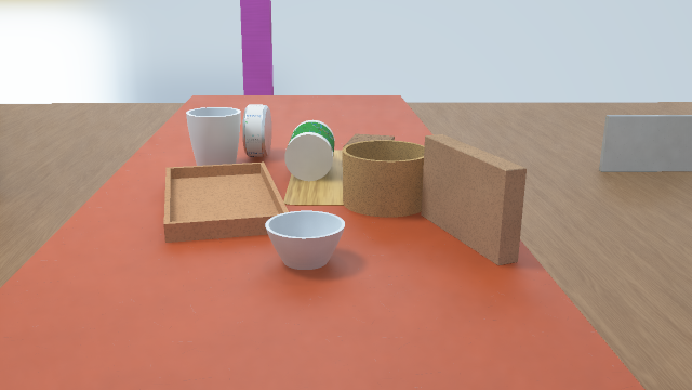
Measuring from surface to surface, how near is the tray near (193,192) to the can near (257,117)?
7.9 cm

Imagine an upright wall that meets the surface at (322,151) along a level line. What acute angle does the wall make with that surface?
1 deg

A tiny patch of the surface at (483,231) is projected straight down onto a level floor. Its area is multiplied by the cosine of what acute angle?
90 deg

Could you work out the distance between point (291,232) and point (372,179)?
14.4 cm

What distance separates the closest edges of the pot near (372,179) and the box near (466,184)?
0.6 cm

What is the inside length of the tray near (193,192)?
22.6 cm

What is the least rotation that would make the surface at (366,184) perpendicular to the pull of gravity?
89 deg

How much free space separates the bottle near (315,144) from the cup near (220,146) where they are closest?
7.8 cm

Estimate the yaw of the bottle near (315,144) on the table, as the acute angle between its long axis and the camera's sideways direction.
89 deg

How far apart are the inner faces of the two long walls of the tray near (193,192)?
12.8 cm

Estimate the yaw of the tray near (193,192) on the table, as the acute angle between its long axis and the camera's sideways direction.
76 deg

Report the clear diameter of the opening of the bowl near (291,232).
7.4 cm

